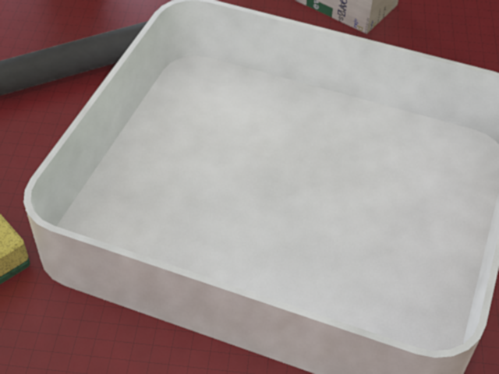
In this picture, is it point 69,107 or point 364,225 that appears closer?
point 364,225

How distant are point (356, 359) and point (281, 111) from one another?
0.228m

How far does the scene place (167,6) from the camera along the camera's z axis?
60.2cm

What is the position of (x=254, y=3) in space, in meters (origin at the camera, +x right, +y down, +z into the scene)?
(0.004, -0.159, 0.701)

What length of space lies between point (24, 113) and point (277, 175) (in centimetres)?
19.8

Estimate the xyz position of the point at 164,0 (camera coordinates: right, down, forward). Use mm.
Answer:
(-74, -162, 700)

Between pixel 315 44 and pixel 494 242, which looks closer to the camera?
pixel 494 242

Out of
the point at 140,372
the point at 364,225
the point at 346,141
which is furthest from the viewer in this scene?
the point at 346,141

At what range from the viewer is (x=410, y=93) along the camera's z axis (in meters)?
0.599

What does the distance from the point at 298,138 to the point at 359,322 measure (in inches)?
6.24

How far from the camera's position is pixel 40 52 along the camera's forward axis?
61.3 centimetres

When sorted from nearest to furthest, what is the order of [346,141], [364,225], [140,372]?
[140,372], [364,225], [346,141]

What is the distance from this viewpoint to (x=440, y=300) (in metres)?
0.504

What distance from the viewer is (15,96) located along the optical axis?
0.618 m

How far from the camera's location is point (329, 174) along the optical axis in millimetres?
570

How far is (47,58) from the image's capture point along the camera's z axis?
61.1 centimetres

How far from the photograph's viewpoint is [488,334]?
0.492 meters

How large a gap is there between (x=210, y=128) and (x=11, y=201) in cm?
15.1

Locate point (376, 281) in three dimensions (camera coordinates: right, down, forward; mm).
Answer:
(80, 60, 512)

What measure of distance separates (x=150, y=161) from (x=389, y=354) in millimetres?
231

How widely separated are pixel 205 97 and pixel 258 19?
71mm

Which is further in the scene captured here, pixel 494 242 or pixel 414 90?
pixel 414 90

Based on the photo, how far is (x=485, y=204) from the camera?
0.555 meters
